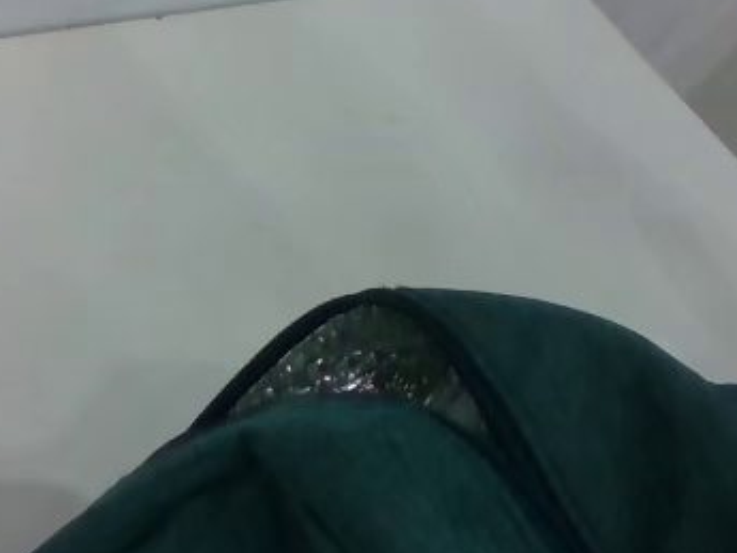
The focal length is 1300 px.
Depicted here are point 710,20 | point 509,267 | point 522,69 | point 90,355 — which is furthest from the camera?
point 710,20

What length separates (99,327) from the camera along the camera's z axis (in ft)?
1.340

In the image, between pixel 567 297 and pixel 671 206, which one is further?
pixel 671 206

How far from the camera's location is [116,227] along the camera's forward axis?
441 millimetres

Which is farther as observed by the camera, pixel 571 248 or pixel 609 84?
pixel 609 84

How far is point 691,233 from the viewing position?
2.295 feet

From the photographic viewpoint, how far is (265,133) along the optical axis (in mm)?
527

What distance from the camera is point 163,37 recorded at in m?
0.523

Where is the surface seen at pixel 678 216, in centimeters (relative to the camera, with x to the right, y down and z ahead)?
(16.2, -3.1, 70.4)

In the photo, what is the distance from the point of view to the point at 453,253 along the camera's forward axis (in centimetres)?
55.6

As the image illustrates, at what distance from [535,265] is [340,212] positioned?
0.356 feet

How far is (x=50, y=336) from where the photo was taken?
393mm

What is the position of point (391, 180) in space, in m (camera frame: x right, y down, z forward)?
(0.010, -0.041, 0.562)

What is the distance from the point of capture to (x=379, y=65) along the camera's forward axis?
0.615 m

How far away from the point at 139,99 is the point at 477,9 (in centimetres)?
27.5

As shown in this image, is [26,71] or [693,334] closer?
[26,71]

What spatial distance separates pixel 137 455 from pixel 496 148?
0.303 metres

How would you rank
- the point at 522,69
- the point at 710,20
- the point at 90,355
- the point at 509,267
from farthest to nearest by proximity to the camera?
the point at 710,20, the point at 522,69, the point at 509,267, the point at 90,355

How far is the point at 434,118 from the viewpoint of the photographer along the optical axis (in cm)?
61.5

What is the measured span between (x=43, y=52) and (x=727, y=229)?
40.7 cm

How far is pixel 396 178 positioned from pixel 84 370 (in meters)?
0.211

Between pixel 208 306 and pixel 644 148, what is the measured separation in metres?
0.360

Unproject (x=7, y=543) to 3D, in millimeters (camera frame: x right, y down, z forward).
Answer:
(-96, 71, 340)
